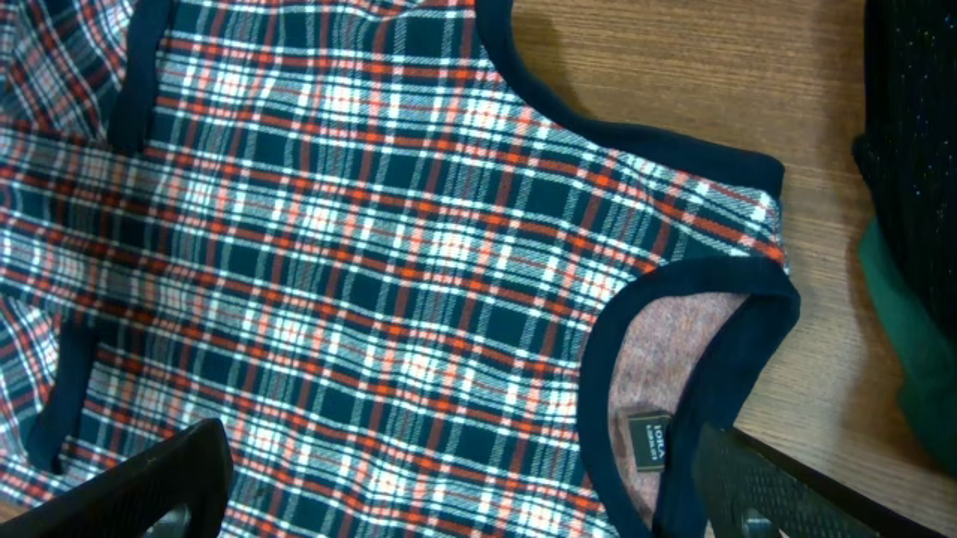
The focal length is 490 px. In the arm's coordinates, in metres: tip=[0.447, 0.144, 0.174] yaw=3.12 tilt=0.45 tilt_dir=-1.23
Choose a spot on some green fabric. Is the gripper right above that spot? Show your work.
Green fabric: pixel (924, 350)
Spot straight below the gripper: (529, 328)
Error right in the picture ≈ 0.189 m
Error up in the picture ≈ -0.005 m
Picture right, in the arm's axes = (cos(yaw), sin(yaw)) = (cos(3.12), sin(3.12)) = (-1.000, 0.022)
Picture up, in the arm's axes = (-sin(yaw), cos(yaw)) = (-0.022, -1.000)
Move = error right × picture right + error up × picture up = 0.189 × (-1.000, 0.022) + (-0.005) × (-0.022, -1.000) = (-0.189, 0.009) m
Target = tip + move = (0.447, 0.144) + (-0.189, 0.009) = (0.258, 0.153) m
Length of the move = √((-0.189)² + 0.009²) = 0.189 m
Lined up (within 0.02 m)? 0.189 ≥ 0.02, so no
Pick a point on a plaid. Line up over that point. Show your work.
Plaid: pixel (350, 259)
Spot straight below the gripper: (529, 328)
Error right in the picture ≈ -0.108 m
Error up in the picture ≈ 0.038 m
Picture right, in the arm's axes = (cos(yaw), sin(yaw)) = (cos(3.12), sin(3.12)) = (-1.000, 0.022)
Picture up, in the arm's axes = (-sin(yaw), cos(yaw)) = (-0.022, -1.000)
Move = error right × picture right + error up × picture up = -0.108 × (-1.000, 0.022) + 0.038 × (-0.022, -1.000) = (0.107, -0.040) m
Target = tip + move = (0.447, 0.144) + (0.107, -0.040) = (0.554, 0.104) m
Length of the move = √(0.107² + (-0.040)²) = 0.114 m
Lined up before the move (within 0.02 m)? 0.114 ≥ 0.02, so no
